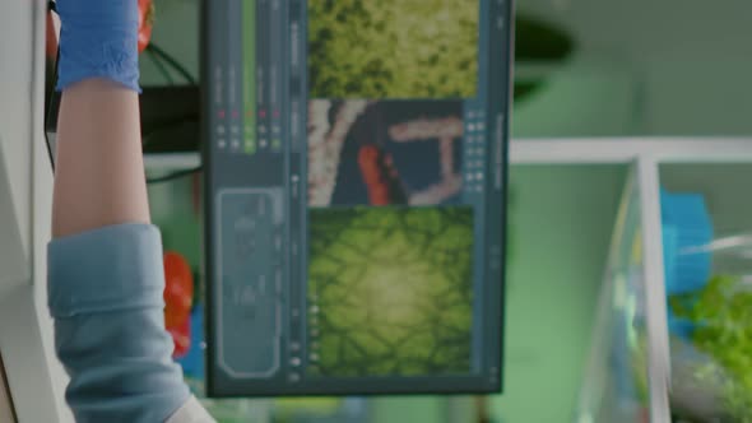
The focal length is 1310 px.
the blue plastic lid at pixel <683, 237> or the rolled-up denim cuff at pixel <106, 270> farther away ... The blue plastic lid.
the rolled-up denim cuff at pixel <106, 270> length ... 0.4 feet.
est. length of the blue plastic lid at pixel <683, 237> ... 0.4 feet.
